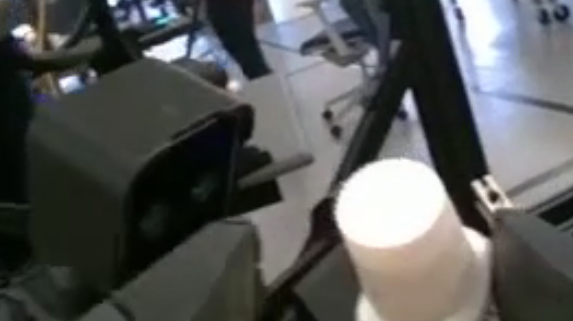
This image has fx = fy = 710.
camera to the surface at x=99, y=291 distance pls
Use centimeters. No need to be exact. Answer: Roughly 19 cm
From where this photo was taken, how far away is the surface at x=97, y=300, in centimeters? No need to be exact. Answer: Roughly 19 cm
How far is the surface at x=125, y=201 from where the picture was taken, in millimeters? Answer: Roughly 166 mm
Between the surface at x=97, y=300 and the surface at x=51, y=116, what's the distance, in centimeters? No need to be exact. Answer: Roughly 5 cm
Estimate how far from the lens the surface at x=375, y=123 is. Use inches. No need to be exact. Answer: Roughly 22 in
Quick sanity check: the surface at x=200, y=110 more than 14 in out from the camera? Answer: No
